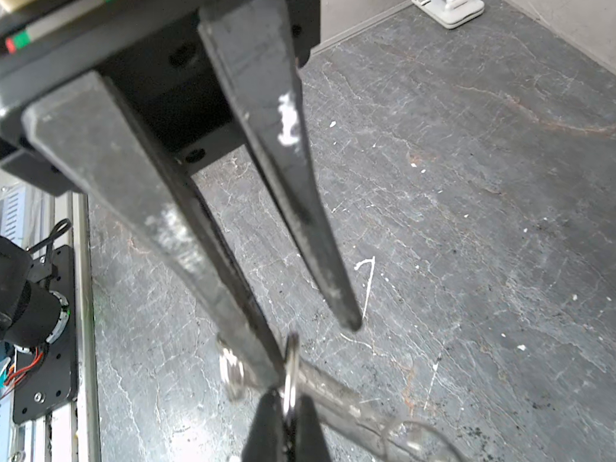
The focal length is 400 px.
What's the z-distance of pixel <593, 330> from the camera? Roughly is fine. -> Roughly 38 centimeters
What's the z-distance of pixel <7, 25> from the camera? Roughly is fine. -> Roughly 9 centimeters
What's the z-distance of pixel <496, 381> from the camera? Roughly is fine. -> Roughly 37 centimeters
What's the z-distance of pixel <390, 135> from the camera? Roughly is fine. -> Roughly 52 centimeters
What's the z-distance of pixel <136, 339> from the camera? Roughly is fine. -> Roughly 46 centimeters
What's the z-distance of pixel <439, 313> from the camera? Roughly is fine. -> Roughly 41 centimeters
